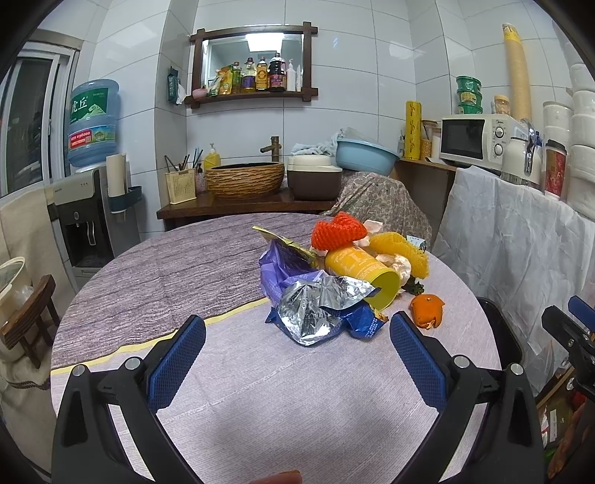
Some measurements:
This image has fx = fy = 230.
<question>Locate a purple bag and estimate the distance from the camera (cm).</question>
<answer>x=282, y=270, 33.1 centimetres</answer>
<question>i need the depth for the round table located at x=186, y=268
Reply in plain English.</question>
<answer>Its depth is about 40.5 centimetres.</answer>
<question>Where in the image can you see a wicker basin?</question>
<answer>x=243, y=178</answer>
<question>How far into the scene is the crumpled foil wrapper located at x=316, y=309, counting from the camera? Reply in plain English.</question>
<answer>Looks like 24.6 centimetres.</answer>
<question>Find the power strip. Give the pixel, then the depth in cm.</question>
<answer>I don't see a power strip.</answer>
